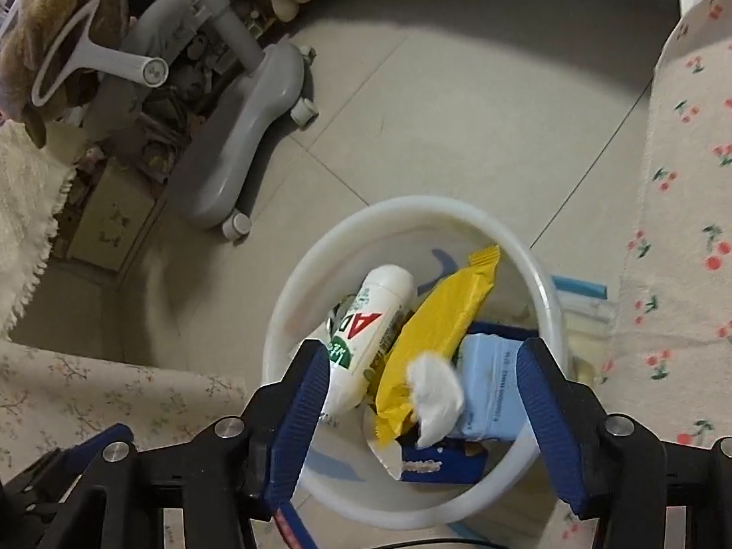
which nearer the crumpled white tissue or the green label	The crumpled white tissue.
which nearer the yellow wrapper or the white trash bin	The yellow wrapper.
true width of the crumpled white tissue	2.5 centimetres.
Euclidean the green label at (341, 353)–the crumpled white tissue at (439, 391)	8.8 centimetres.
